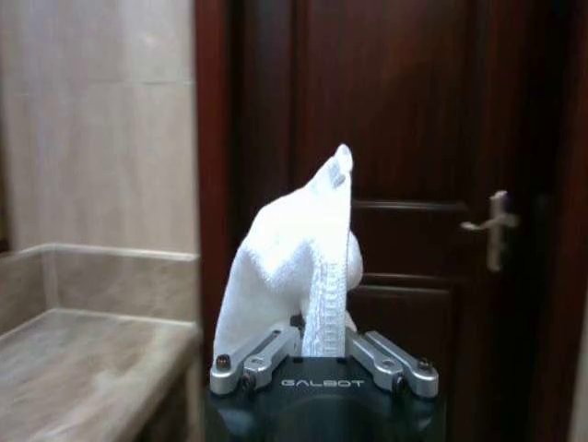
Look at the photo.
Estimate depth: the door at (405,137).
718 millimetres

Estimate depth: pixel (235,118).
735 millimetres

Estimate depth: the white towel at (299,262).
178 millimetres

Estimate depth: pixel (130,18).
692 millimetres

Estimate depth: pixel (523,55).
649 millimetres

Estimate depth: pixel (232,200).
731 millimetres

